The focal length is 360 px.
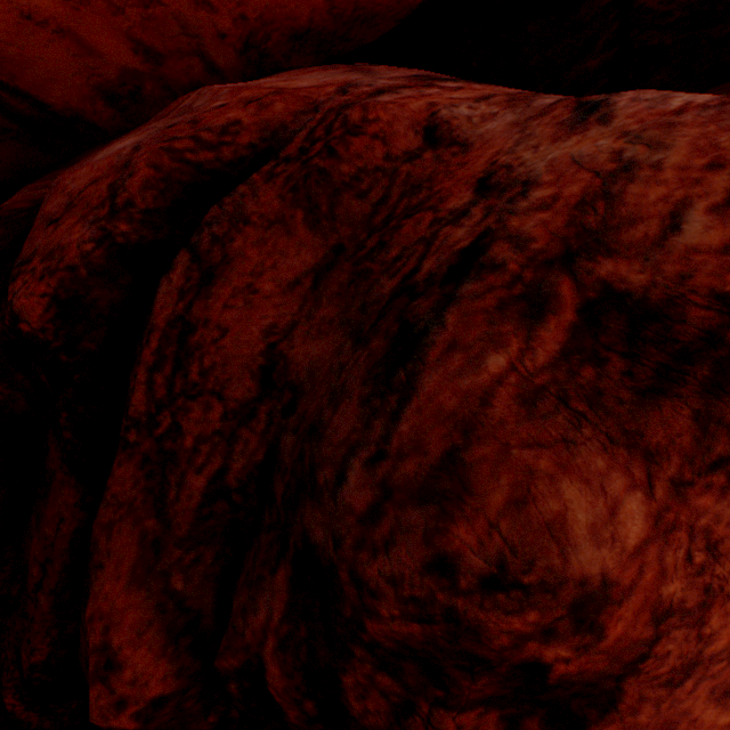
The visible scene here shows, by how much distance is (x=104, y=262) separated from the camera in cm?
234

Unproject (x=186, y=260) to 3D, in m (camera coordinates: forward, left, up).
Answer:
(2.17, 1.06, 0.62)

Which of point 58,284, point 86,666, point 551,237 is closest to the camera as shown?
point 551,237

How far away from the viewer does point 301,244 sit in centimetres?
206

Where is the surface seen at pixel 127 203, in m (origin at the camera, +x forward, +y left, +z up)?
(2.35, 1.53, 1.04)

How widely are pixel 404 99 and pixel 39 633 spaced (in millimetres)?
4888

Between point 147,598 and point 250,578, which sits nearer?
point 250,578

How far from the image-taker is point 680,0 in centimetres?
593

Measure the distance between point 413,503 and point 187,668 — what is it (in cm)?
171

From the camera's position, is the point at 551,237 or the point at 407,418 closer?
the point at 407,418

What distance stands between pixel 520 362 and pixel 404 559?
0.74 m

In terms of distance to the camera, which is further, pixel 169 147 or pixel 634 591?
pixel 169 147

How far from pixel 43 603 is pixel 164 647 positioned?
1.94 m

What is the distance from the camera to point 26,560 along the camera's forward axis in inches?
124

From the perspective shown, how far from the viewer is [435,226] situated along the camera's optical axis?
6.14 feet

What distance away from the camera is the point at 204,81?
4.54m

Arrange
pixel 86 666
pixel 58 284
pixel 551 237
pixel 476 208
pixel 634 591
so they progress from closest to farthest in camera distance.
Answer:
pixel 634 591 → pixel 551 237 → pixel 476 208 → pixel 86 666 → pixel 58 284

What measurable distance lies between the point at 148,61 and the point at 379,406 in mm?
5309

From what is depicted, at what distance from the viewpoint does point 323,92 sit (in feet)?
9.28

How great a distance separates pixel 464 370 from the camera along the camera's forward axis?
4.14ft

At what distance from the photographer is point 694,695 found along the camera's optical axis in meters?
1.19

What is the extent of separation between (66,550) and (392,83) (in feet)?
14.8

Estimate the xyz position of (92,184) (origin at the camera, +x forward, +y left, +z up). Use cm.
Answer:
(251, 187, 124)
